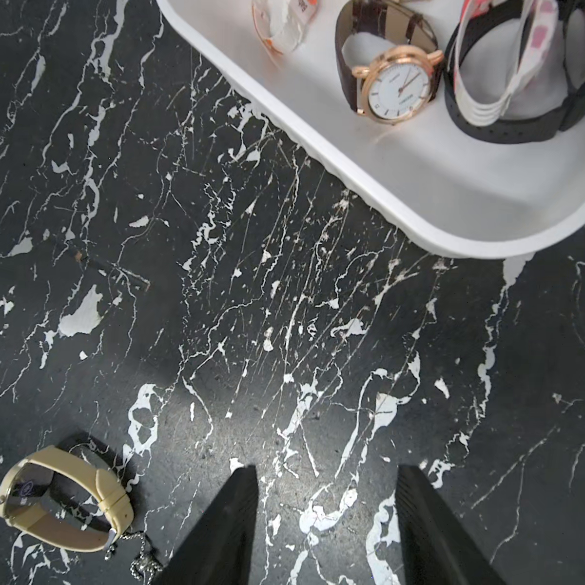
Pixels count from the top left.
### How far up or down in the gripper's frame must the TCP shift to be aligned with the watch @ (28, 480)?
117 mm down

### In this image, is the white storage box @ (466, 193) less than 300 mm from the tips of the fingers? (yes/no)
Yes

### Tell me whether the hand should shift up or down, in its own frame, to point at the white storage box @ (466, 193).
Up

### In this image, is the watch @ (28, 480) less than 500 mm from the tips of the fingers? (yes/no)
Yes

